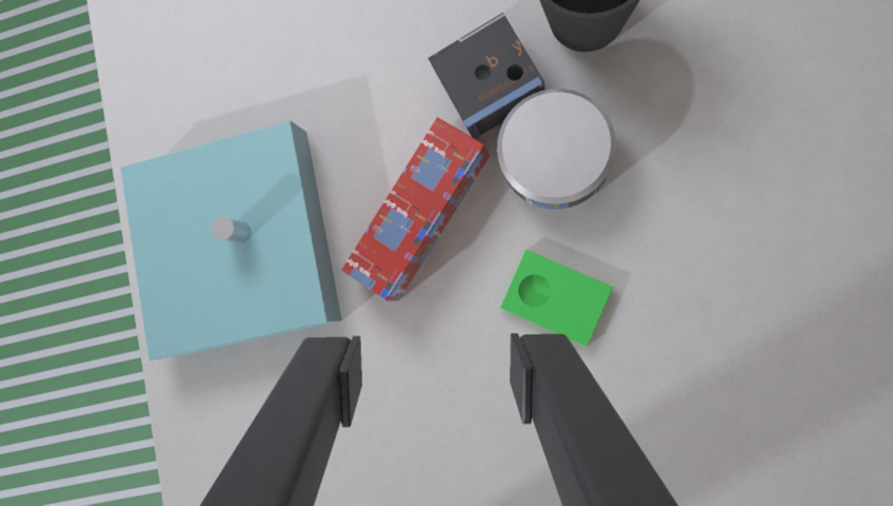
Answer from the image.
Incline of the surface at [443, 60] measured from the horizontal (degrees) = 0
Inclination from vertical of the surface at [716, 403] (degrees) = 90
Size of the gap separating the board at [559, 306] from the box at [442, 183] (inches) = 2.5
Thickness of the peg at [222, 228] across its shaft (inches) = 0.7
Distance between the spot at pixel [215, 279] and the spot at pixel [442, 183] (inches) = 7.7
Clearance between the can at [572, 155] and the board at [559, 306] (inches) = 1.3
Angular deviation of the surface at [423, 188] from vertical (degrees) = 90
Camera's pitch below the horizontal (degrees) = 79
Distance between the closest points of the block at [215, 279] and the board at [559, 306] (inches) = 5.1
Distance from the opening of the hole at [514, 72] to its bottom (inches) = 0.6
